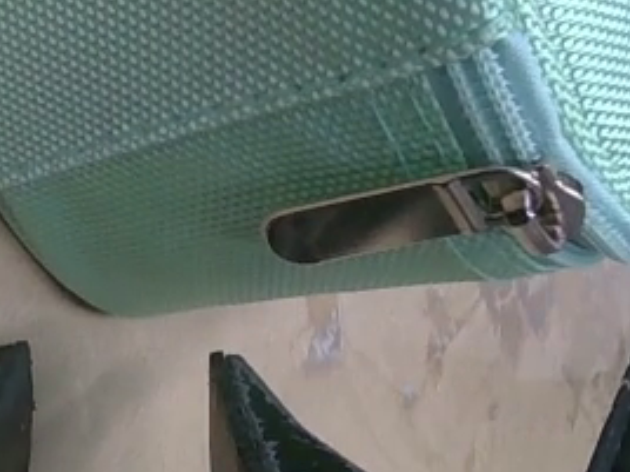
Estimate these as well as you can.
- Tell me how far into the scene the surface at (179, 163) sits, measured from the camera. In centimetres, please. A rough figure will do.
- Approximately 12 cm
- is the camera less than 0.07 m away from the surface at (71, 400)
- No
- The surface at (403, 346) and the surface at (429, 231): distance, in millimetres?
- Approximately 166 mm
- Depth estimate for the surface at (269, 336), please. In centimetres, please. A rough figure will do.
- Approximately 22 cm
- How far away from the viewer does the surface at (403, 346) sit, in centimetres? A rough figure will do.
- Approximately 28 cm
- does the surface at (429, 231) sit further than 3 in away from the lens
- Yes
